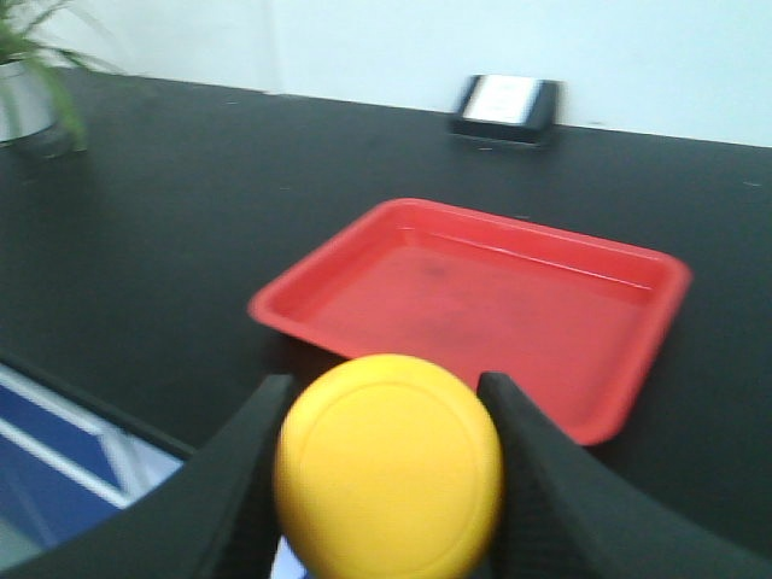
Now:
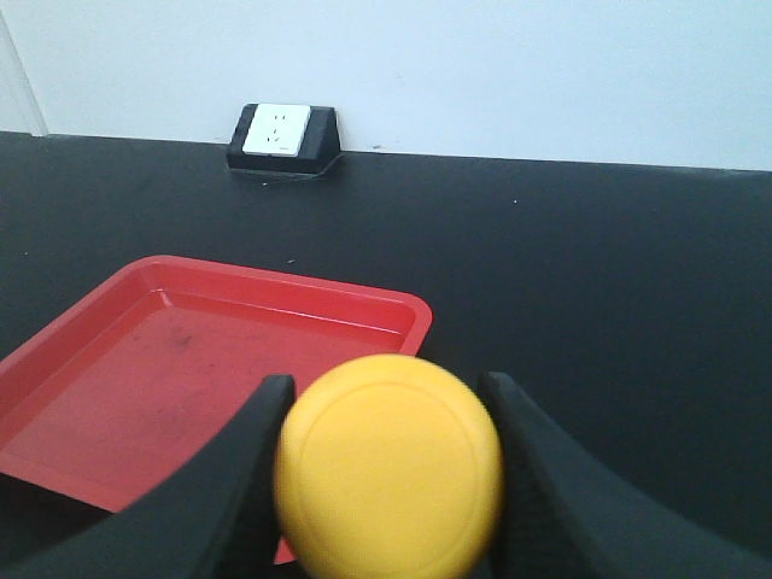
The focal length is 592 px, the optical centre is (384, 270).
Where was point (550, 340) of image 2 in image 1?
out of view
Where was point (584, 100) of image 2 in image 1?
out of view
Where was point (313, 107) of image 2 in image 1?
[543, 81]
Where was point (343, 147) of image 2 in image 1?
[557, 121]
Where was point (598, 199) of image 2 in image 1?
out of view
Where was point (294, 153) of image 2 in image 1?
[518, 123]
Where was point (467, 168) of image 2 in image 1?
[696, 150]
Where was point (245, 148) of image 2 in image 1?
[471, 116]
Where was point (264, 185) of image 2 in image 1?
[485, 150]
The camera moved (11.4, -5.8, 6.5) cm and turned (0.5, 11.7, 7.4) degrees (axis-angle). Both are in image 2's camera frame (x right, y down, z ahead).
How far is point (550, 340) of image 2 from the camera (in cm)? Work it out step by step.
In image 1: out of view, so can't triangulate
Depth ≈ 51.9 cm
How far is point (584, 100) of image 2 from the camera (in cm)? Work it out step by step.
In image 1: out of view, so can't triangulate
Depth ≈ 76.9 cm
